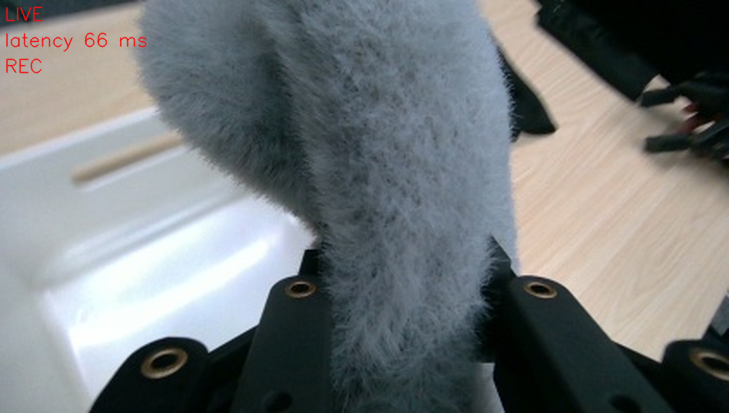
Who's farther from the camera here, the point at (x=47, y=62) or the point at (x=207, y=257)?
The point at (x=47, y=62).
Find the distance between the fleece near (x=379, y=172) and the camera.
7.2 centimeters.
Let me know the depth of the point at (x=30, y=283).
24.1 centimeters.
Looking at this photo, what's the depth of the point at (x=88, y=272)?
25.8 centimeters.
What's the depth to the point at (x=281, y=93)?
8.5 centimeters.
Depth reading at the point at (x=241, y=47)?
8.5 centimeters.
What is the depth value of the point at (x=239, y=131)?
8.7 centimeters.
